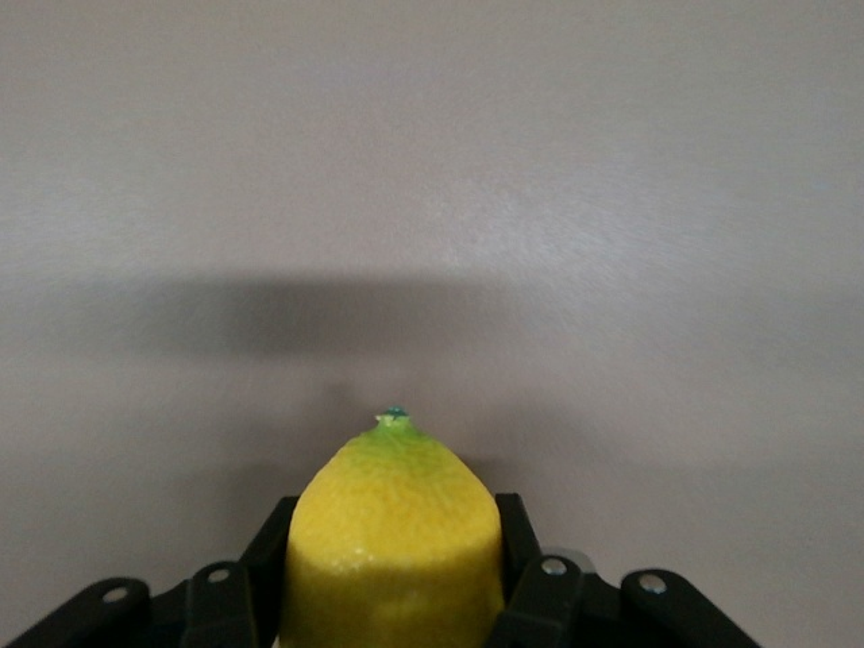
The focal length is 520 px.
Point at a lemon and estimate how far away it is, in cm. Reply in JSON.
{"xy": [394, 552], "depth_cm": 11.2}
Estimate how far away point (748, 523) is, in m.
0.18
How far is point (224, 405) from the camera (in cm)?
18.7
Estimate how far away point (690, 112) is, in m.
0.17
